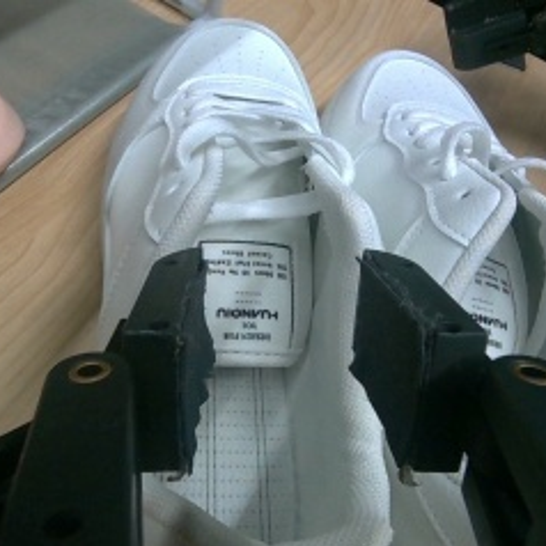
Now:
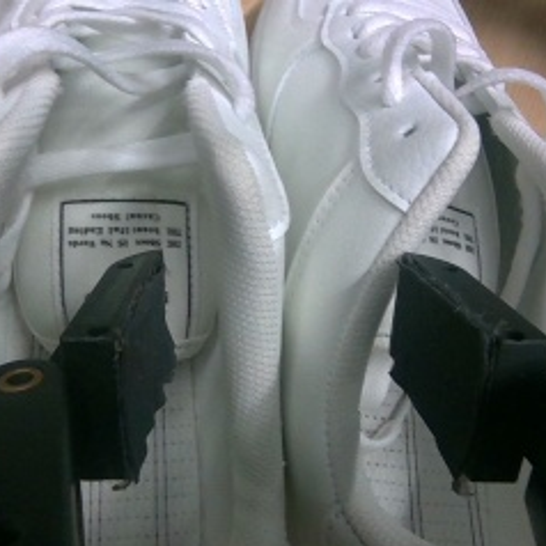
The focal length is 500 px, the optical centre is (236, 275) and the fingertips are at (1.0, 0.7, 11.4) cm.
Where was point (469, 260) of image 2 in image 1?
[505, 299]
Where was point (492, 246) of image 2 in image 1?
[522, 292]
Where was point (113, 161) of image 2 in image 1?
[245, 211]
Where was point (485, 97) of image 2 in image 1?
[511, 178]
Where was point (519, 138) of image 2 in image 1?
[541, 205]
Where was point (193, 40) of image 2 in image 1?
[305, 131]
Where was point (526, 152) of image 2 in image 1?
out of view
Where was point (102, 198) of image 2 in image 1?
[230, 239]
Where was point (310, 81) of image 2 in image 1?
[378, 164]
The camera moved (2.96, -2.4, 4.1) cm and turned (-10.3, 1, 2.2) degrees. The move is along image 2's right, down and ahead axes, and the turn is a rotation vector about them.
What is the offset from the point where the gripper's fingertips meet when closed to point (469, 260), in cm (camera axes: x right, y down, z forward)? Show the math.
Same point in image 1: (505, 299)
Lens distortion: small
Without the rotation = (505, 299) rotated by (10.3, -1, -2.2) degrees = (495, 199)
Parallax in y = 199 - 260 = -61 px
Pixels from centre = 199 - 275 = -76 px
Depth = (focal length · move down - pixels from centre · move ahead) / parallax = (500 · (-2.4) - (-76) · 4.1) / (-61) = (-1200 - (-311.6)) / (-61) = -888.4 / (-61) = 14.6 cm
Right of the camera = (x - centre x) · depth / focal length = (469 - 236) · 14.6 / 500 = 6.8 cm
Down from the camera = (y - centre y) · depth / focal length = (260 - 275) · 14.6 / 500 = -0.4 cm
Offset = (right, down, depth) - fingertips = (6.8, -0.4, 14.6) - (1.0, 0.7, 11.4) = (5.8, -1.1, 3.2) cm
Between the fingers? no
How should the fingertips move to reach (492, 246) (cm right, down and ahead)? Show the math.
Same point in image 1: (522, 292)
Lens distortion: small
Without the rotation = (522, 292) rotated by (10.3, -1, -2.2) degrees = (513, 191)
Parallax in y = 191 - 246 = -55 px
Pixels from centre = 191 - 275 = -84 px
Depth = (focal length · move down - pixels from centre · move ahead) / parallax = (500 · (-2.4) - (-84) · 4.1) / (-55) = (-1200 - (-344.4)) / (-55) = -855.6 / (-55) = 15.6 cm
Right of the camera = (x - centre x) · depth / focal length = (492 - 236) · 15.6 / 500 = 8.0 cm
Down from the camera = (y - centre y) · depth / focal length = (246 - 275) · 15.6 / 500 = -0.9 cm
Offset = (right, down, depth) - fingertips = (8.0, -0.9, 15.6) - (1.0, 0.7, 11.4) = (7.0, -1.6, 4.2) cm
Between the fingers? no
